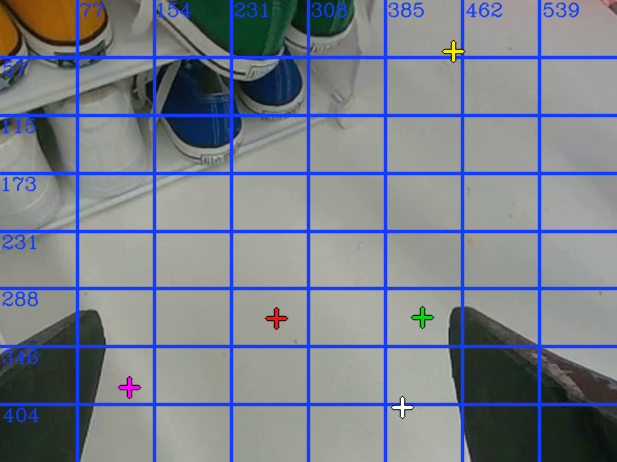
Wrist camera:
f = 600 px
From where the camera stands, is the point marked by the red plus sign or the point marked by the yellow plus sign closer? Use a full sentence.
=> When the point marked by the red plus sign and the point marked by the yellow plus sign are compared by distance to the camera, the closer is the point marked by the red plus sign.
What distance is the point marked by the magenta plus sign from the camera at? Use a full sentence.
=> The camera is separated from the point marked by the magenta plus sign by 480 millimeters.
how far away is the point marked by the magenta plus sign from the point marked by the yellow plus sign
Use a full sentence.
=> The point marked by the magenta plus sign lies at a distance from the point marked by the yellow plus sign of about 532 millimeters.
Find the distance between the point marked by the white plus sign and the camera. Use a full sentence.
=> Relative to the camera, the point marked by the white plus sign sits at a depth of 505 millimeters.
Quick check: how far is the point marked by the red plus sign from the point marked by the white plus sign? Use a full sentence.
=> The distance of the point marked by the red plus sign from the point marked by the white plus sign is about 131 millimeters.
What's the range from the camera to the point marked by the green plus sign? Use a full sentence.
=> The point marked by the green plus sign appears at a camera distance of 549 millimeters.
